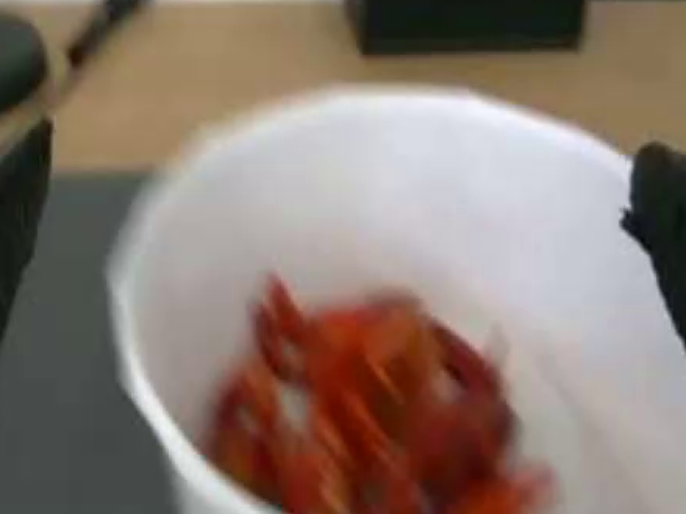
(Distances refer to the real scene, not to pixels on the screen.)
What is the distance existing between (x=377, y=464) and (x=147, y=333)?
96mm

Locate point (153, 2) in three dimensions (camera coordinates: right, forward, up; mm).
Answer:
(-188, 732, 191)

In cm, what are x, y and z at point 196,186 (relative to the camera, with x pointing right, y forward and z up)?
(-6.6, 33.7, 2.4)

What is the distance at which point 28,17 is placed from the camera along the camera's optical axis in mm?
693

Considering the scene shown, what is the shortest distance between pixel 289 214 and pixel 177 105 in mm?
245

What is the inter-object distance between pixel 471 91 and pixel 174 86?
24.1cm

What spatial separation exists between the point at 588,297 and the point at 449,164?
0.264 feet

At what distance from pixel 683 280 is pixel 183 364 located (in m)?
0.235

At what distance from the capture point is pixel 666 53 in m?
0.685

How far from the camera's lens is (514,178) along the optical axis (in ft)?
1.199

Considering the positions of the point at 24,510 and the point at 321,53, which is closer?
the point at 24,510

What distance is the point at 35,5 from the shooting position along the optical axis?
717 mm

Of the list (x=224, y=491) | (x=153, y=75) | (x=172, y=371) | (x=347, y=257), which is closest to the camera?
(x=224, y=491)

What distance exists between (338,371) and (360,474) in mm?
45

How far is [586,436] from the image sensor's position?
338 millimetres

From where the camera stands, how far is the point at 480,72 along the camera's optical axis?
0.643 meters

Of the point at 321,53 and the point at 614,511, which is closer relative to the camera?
the point at 614,511

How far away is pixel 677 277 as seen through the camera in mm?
118

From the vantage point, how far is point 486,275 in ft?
1.223

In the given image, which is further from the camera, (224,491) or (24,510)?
(24,510)

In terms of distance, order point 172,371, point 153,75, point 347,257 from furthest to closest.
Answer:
point 153,75 > point 347,257 > point 172,371

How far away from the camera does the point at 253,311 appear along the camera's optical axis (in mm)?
370

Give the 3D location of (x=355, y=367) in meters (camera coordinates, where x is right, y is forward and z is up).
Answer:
(0.005, 0.337, -0.035)
